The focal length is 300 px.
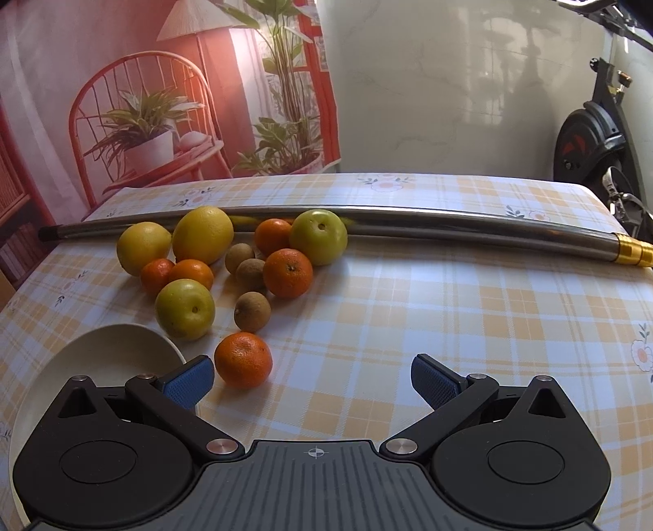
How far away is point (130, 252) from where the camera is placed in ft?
0.865

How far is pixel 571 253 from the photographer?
205mm

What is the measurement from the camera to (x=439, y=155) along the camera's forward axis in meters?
1.175

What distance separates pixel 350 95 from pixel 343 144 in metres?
0.232

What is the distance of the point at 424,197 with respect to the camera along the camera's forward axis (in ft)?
1.051

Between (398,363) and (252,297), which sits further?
(252,297)

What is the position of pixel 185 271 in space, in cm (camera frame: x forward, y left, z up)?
(23.9, 10.7, 1.2)

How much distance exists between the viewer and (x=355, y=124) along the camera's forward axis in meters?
1.170

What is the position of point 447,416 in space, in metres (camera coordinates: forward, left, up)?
(0.066, -0.034, -0.033)

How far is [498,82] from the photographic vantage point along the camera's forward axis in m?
0.860

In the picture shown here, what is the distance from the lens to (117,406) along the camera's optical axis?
2.87 inches

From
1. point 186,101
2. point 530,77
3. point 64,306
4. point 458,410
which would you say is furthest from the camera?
point 530,77

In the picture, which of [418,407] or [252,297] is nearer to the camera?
[418,407]

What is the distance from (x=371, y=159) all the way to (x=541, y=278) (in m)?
1.209

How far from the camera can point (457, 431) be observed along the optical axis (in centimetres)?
6.3

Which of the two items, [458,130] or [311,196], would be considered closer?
[311,196]

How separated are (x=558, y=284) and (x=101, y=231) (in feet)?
1.908

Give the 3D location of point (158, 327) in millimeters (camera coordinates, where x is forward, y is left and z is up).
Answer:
(239, 134, -36)

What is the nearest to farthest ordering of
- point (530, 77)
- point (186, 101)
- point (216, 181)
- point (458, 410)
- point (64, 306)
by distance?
point (458, 410) → point (64, 306) → point (216, 181) → point (186, 101) → point (530, 77)

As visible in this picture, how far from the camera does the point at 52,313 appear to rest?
28.3 centimetres

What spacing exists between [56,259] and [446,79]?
1.373 m

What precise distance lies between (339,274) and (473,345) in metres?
0.120

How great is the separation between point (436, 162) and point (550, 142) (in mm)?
582
